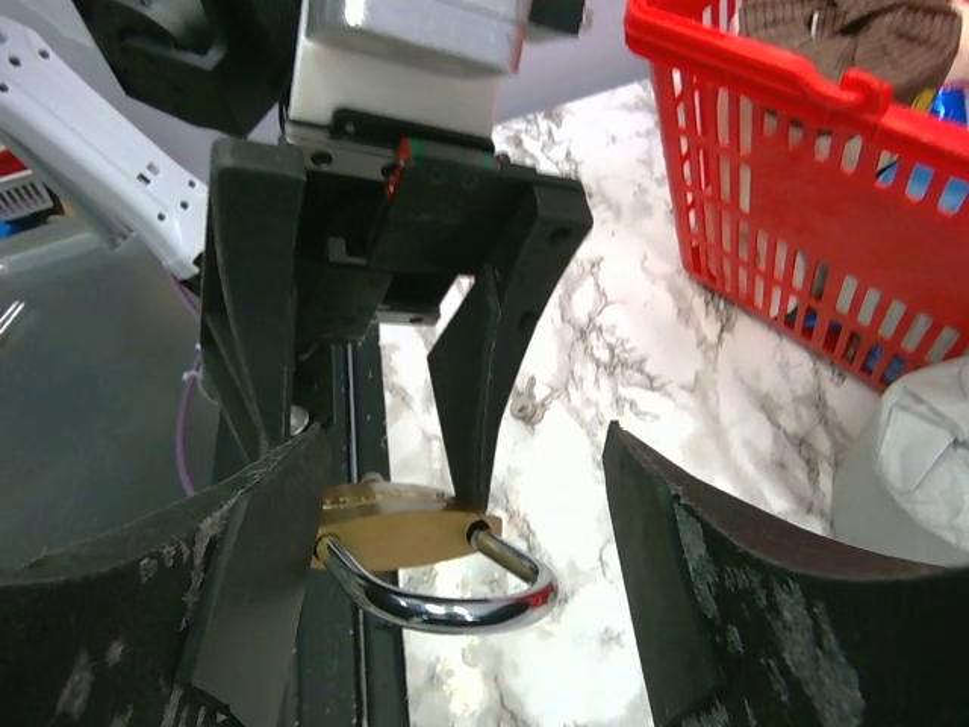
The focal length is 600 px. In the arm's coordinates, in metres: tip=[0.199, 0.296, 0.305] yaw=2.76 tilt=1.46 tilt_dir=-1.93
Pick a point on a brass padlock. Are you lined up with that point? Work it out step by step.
Brass padlock: pixel (395, 526)
Spot straight below the gripper: (571, 639)
Error right in the image ≈ -0.030 m
Error up in the image ≈ -0.007 m, after correcting for the viewing angle (in raw pixels, the point is above the landing spot)
Image right, in the arm's axes = (cos(yaw), sin(yaw)) = (cos(2.76), sin(2.76)) = (-0.928, 0.372)
Image up, in the arm's axes = (-sin(yaw), cos(yaw)) = (-0.372, -0.928)
Move = error right * image right + error up * image up = -0.030 * (-0.928, 0.372) + (-0.007) * (-0.372, -0.928) = (0.030, -0.005) m
Target = tip + move = (0.199, 0.296) + (0.030, -0.005) = (0.229, 0.291) m
Distance to move = sqrt(0.030^2 + (-0.005)^2) = 0.030 m
Lined up (within 0.02 m)? 0.030 >= 0.02, so no
